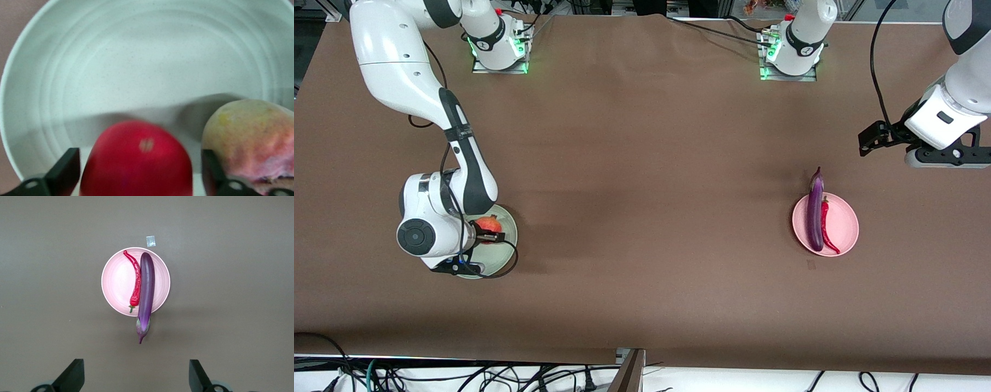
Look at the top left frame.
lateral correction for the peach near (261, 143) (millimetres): right: 70
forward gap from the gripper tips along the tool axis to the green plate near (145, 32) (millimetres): 5
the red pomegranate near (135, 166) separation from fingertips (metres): 0.037
